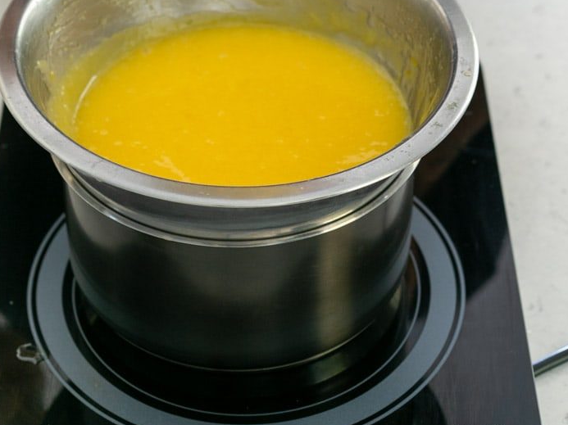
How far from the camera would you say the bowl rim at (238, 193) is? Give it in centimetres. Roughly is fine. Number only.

74

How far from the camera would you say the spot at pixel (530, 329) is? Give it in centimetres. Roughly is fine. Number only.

87

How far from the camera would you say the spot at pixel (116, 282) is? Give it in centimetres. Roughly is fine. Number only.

82

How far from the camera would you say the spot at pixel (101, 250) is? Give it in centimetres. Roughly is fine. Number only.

82

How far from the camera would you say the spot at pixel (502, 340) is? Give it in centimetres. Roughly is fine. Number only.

85

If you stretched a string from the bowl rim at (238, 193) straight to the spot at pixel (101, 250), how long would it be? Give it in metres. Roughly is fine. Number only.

0.11

